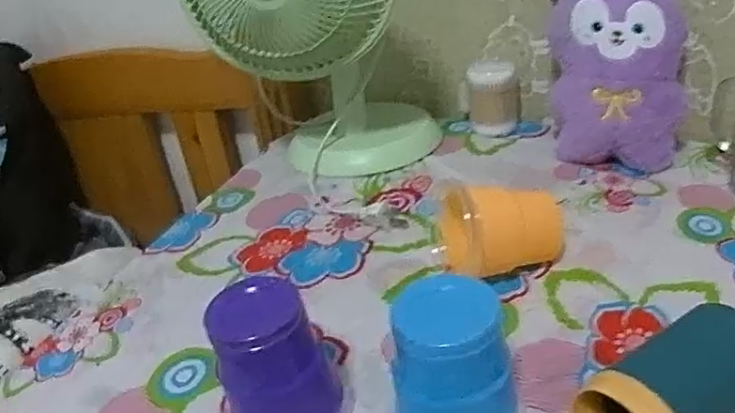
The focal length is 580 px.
> What width must the gripper clear to close on the orange cup near (494,233)?
(1) 0.04 m
(2) 0.06 m
(3) 0.03 m
2
> How far does the orange cup near (494,233) extend at its longest?
(1) 0.18 m
(2) 0.09 m
2
> Measure the straight-line distance from the purple cup near (285,393) to the blue cup near (452,359).
(1) 0.09 m
(2) 0.05 m
(3) 0.02 m
1
> Camera-to-purple plush near (619,25) range?
(1) 0.24 m
(2) 1.00 m
(3) 0.12 m
(4) 0.49 m
4
> Is the blue cup near (452,359) or the orange cup near (494,233) the nearer one?
(1) the orange cup
(2) the blue cup
2
